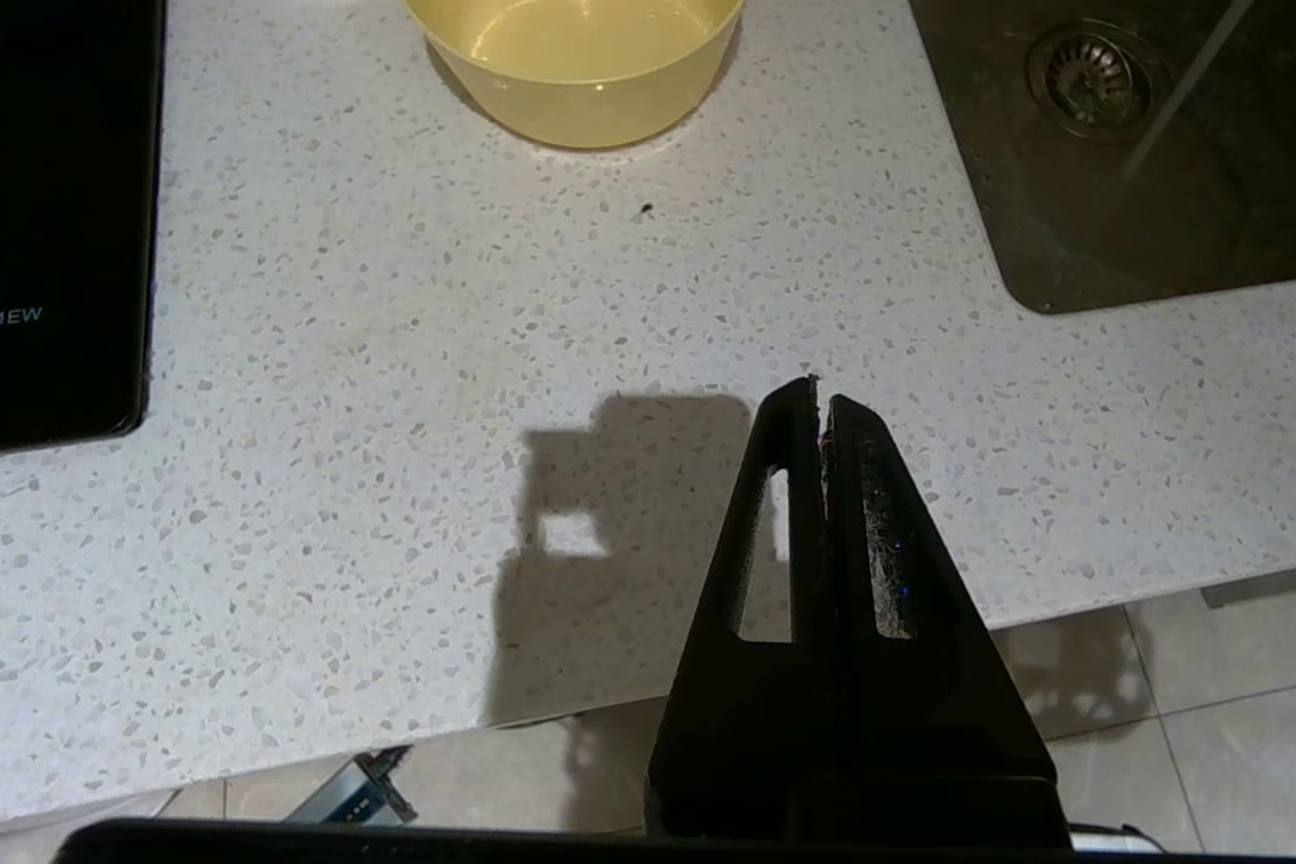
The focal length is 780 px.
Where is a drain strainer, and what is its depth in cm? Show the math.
Position in the image: (1096, 70)
Endpoints: (1033, 46), (1151, 110)
Span in the image = √((1151 - 1033)² + (110 - 46)²) = 134 px
Actual span ≈ 5.4 cm
Distance from the camera = focal length · actual span / span in the image = 780 · 5.4 / 134 = 31.4 cm
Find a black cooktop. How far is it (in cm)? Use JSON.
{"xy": [66, 55], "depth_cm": 28.6}
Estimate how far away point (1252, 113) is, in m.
0.31
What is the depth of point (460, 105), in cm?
29.3
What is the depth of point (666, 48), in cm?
30.5
